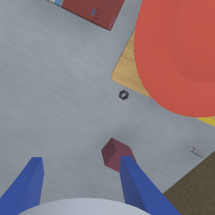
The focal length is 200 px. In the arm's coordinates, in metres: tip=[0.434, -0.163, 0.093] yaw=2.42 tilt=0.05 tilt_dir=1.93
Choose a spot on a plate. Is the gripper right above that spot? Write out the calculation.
Plate: at (203, 45)
Going straight down, the gripper lands at: (74, 80)
Gap right in the picture ≈ 0.179 m
Gap up in the picture ≈ 0.045 m
Picture right, in the arm's axes = (cos(yaw), sin(yaw)) = (cos(2.42), sin(2.42)) = (-0.751, 0.661)
Picture up, in the arm's axes = (-sin(yaw), cos(yaw)) = (-0.661, -0.751)
Move = gap right · picture right + gap up · picture up = 0.179 · (-0.751, 0.661) + 0.045 · (-0.661, -0.751) = (-0.164, 0.085) m
New position = tip + move = (0.434, -0.163) + (-0.164, 0.085) = (0.270, -0.078) m
Length of the move = √((-0.164)² + 0.085²) = 0.185 m
Lined up (within 0.02 m)? 0.185 ≥ 0.02, so no
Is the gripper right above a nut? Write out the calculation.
Nut: at (122, 92)
Going straight down, the gripper lands at: (74, 80)
Gap right in the picture ≈ 0.070 m
Gap up in the picture ≈ -0.019 m
Picture right, in the arm's axes = (cos(yaw), sin(yaw)) = (cos(2.42), sin(2.42)) = (-0.751, 0.661)
Picture up, in the arm's axes = (-sin(yaw), cos(yaw)) = (-0.661, -0.751)
Move = gap right · picture right + gap up · picture up = 0.070 · (-0.751, 0.661) + (-0.019) · (-0.661, -0.751) = (-0.040, 0.061) m
New position = tip + move = (0.434, -0.163) + (-0.040, 0.061) = (0.394, -0.102) m
Length of the move = √((-0.040)² + 0.061²) = 0.073 m
Lined up (within 0.02 m)? 0.073 ≥ 0.02, so no
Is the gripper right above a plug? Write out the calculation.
Plug: at (195, 152)
Going straight down, the gripper lands at: (74, 80)
Gap right in the picture ≈ 0.215 m
Gap up in the picture ≈ -0.135 m
Picture right, in the arm's axes = (cos(yaw), sin(yaw)) = (cos(2.42), sin(2.42)) = (-0.751, 0.661)
Picture up, in the arm's axes = (-sin(yaw), cos(yaw)) = (-0.661, -0.751)
Move = gap right · picture right + gap up · picture up = 0.215 · (-0.751, 0.661) + (-0.135) · (-0.661, -0.751) = (-0.072, 0.243) m
New position = tip + move = (0.434, -0.163) + (-0.072, 0.243) = (0.362, 0.080) m
Length of the move = √((-0.072)² + 0.243²) = 0.253 m
Lined up (within 0.02 m)? 0.253 ≥ 0.02, so no
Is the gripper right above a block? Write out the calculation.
Block: at (114, 153)
Going straight down, the gripper lands at: (74, 80)
Gap right in the picture ≈ 0.058 m
Gap up in the picture ≈ -0.106 m
Picture right, in the arm's axes = (cos(yaw), sin(yaw)) = (cos(2.42), sin(2.42)) = (-0.751, 0.661)
Picture up, in the arm's axes = (-sin(yaw), cos(yaw)) = (-0.661, -0.751)
Move = gap right · picture right + gap up · picture up = 0.058 · (-0.751, 0.661) + (-0.106) · (-0.661, -0.751) = (0.027, 0.118) m
New position = tip + move = (0.434, -0.163) + (0.027, 0.118) = (0.461, -0.045) m
Length of the move = √(0.027² + 0.118²) = 0.121 m
Lined up (within 0.02 m)? 0.121 ≥ 0.02, so no
